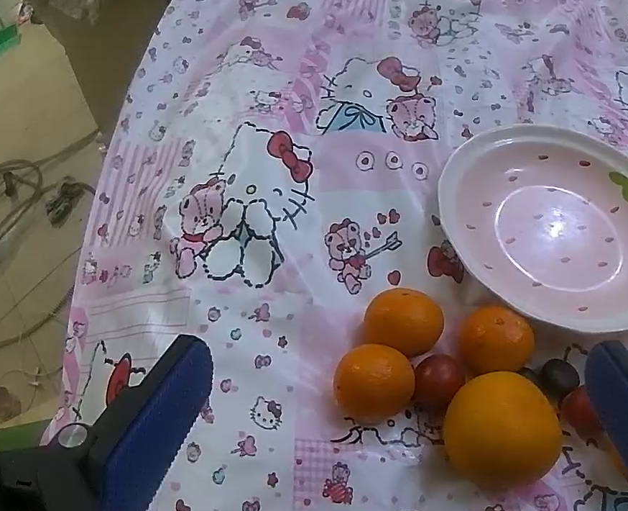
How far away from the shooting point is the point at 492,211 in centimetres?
31.2

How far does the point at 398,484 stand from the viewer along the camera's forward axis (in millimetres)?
205

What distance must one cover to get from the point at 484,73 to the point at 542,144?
104mm

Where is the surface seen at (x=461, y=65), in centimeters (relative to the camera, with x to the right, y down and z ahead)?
(14.2, -18.8, 39.1)

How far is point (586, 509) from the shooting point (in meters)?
0.17

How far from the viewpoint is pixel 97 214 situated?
35.0 cm

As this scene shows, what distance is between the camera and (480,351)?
9.02 inches

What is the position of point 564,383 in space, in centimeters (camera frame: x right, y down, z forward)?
(14.1, 7.8, 22.0)

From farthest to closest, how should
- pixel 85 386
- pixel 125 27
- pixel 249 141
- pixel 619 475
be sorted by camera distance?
pixel 125 27, pixel 249 141, pixel 85 386, pixel 619 475

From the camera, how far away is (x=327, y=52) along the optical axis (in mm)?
432

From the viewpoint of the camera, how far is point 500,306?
0.782 feet

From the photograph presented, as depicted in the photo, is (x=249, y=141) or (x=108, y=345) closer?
(x=108, y=345)

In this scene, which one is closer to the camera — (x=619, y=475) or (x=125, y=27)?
(x=619, y=475)

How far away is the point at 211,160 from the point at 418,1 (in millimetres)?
357

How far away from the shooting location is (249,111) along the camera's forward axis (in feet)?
1.15

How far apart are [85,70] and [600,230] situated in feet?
3.11

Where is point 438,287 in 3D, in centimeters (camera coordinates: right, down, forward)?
(7.9, 2.1, 27.4)

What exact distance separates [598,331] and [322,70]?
0.34 m

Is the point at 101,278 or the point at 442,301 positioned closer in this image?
the point at 442,301

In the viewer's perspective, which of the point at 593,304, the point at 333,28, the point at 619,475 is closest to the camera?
the point at 619,475

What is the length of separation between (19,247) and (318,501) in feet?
3.69

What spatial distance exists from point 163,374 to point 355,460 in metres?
0.15

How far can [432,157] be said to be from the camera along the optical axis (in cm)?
33.9
